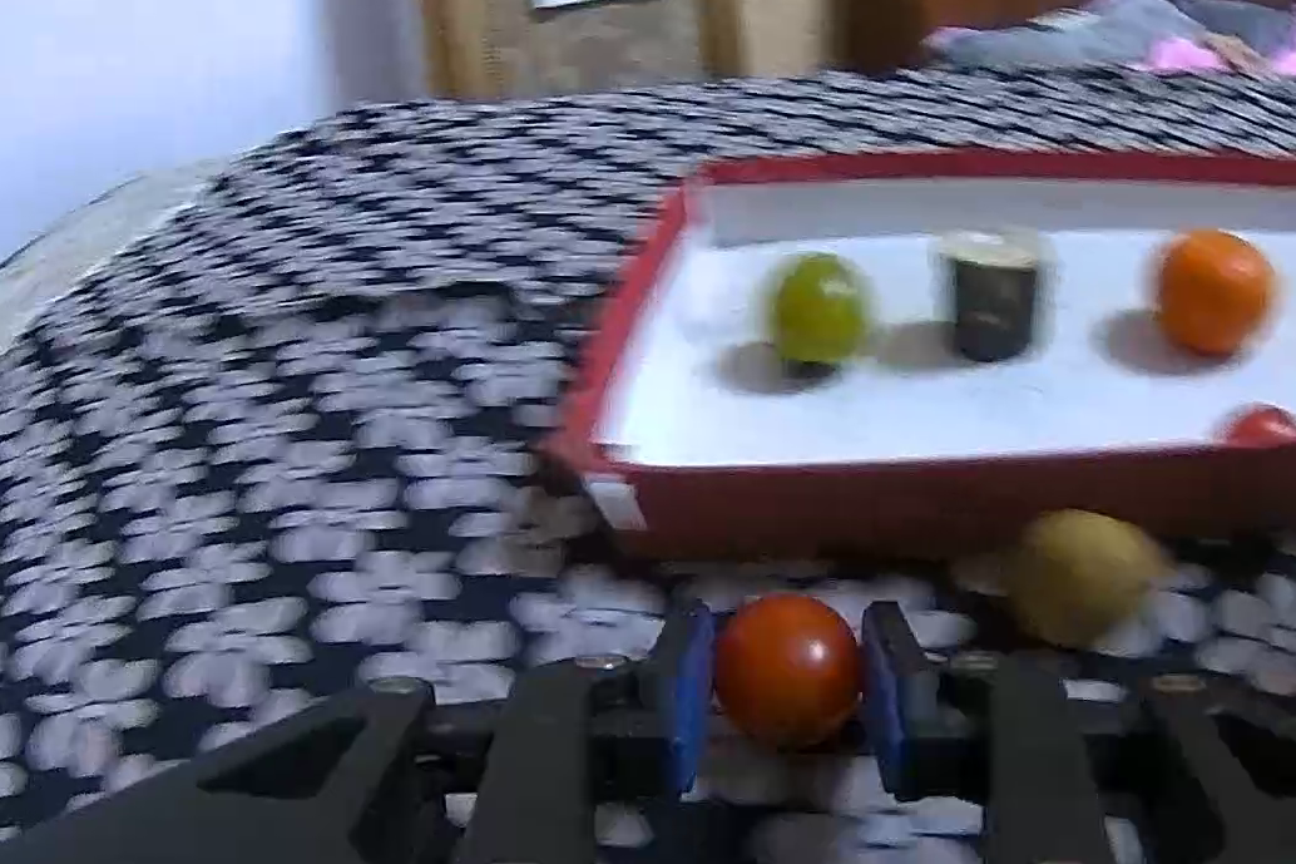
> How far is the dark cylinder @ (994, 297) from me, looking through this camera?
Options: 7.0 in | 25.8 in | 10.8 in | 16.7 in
10.8 in
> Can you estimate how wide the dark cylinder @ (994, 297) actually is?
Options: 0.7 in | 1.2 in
1.2 in
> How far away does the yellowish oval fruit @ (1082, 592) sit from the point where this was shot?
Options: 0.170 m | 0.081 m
0.170 m
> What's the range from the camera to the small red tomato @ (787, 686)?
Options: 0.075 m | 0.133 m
0.133 m
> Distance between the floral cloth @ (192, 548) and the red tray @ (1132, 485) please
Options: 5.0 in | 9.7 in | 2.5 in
9.7 in
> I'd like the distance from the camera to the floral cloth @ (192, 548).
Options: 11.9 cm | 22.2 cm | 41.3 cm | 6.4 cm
22.2 cm
